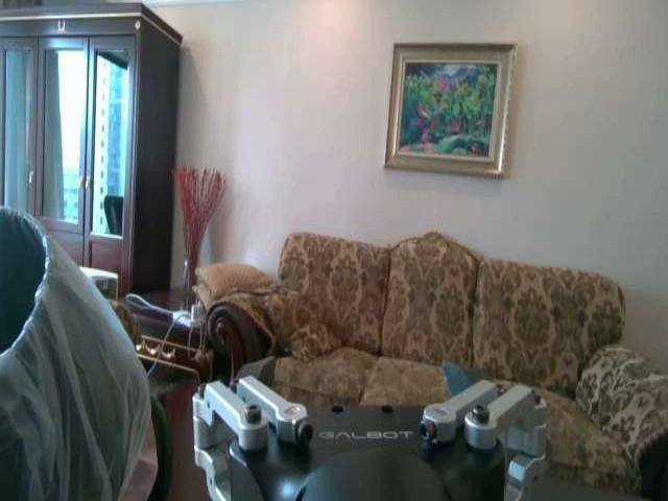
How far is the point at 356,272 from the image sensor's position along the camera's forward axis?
2.21 metres

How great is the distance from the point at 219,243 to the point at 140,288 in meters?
0.66

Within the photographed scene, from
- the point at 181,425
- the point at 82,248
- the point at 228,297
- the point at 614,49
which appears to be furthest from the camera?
the point at 82,248

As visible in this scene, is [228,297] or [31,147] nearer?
[228,297]

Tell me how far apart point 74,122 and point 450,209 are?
297.0 centimetres

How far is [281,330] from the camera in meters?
1.85

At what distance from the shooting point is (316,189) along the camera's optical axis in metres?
2.60

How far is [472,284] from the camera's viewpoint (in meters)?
2.06

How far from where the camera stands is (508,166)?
225.0cm

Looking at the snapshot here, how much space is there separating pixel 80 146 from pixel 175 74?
0.86 m

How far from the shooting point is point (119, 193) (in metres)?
2.62

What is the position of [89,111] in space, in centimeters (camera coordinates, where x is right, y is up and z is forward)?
(-190.5, 83.0, 259.2)

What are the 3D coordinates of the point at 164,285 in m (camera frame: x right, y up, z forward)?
(-1.491, -0.194, 2.922)

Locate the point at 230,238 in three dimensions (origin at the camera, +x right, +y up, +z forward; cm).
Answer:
(-88.1, 10.5, 279.6)

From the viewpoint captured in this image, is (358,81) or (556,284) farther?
(358,81)

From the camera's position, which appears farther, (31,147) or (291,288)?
(31,147)

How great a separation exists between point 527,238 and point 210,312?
78.47 inches

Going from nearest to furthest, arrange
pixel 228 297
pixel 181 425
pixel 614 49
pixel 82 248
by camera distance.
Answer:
pixel 181 425 → pixel 228 297 → pixel 614 49 → pixel 82 248

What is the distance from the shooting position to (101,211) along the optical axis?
2.66 meters

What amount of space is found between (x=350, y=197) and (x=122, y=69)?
74.30 inches

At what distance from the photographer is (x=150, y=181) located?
2.68 metres

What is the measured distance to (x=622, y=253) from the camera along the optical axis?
82.08 inches

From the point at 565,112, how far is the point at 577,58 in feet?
0.83
